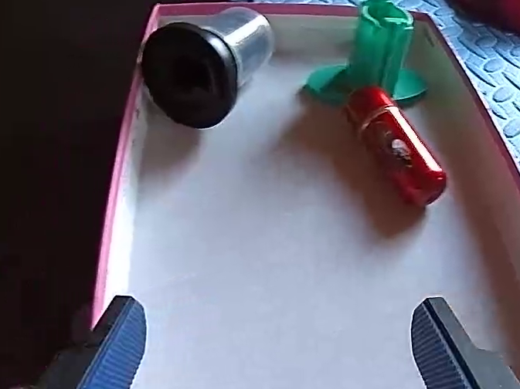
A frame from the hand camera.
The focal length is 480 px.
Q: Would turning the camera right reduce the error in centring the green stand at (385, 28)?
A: Yes.
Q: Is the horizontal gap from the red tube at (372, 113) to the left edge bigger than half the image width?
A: Yes.
